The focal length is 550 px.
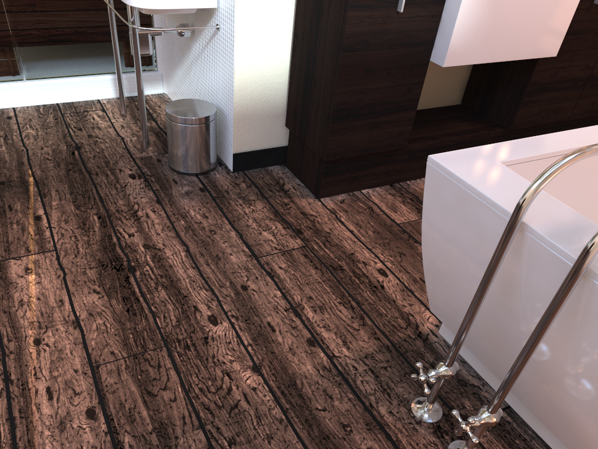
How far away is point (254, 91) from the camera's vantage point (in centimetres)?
231

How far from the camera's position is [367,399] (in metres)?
1.53

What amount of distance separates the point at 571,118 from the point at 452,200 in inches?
76.6

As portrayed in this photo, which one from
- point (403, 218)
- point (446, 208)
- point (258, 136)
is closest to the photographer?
point (446, 208)

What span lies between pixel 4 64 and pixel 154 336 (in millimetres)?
1903

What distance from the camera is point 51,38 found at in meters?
2.80

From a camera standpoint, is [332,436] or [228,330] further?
[228,330]

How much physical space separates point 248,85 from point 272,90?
117mm

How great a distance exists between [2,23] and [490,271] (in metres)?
2.60

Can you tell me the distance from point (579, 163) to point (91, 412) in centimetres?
144

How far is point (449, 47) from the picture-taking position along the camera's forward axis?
2.06m

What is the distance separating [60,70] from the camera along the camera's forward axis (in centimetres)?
291

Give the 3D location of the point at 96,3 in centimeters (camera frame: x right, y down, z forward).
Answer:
(-103, -112, 280)

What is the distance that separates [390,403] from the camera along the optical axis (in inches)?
60.0

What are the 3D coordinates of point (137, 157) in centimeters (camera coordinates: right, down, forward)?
(-75, -31, 254)

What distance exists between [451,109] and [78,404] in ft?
7.23

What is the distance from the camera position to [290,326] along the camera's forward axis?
1.73 m

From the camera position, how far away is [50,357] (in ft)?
5.08

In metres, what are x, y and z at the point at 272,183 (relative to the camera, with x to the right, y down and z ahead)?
(-0.12, -0.18, 2.45)

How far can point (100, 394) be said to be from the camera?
1466 millimetres

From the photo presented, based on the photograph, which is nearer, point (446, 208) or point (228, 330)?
point (446, 208)

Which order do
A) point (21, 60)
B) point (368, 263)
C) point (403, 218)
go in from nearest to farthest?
point (368, 263), point (403, 218), point (21, 60)

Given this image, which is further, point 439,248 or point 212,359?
point 212,359
